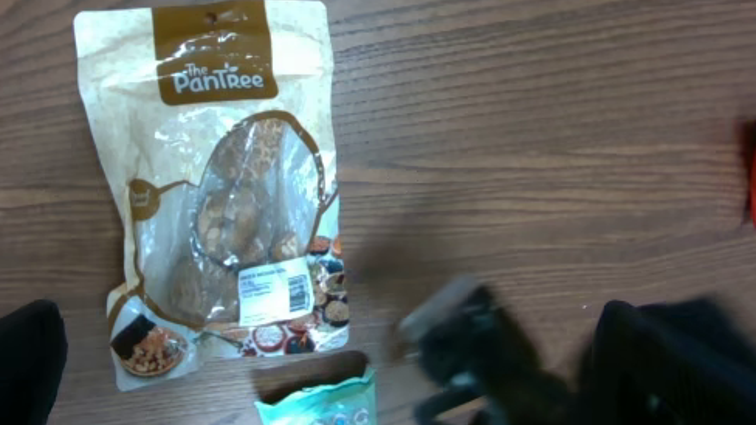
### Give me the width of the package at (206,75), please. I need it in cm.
13.3 cm

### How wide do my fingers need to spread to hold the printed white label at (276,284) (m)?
0.046 m

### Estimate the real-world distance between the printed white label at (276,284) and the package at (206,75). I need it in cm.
13.5 cm

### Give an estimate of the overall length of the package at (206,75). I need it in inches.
8.5 in

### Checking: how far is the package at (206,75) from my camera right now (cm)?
29.6 cm

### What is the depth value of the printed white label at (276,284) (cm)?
31.5 cm

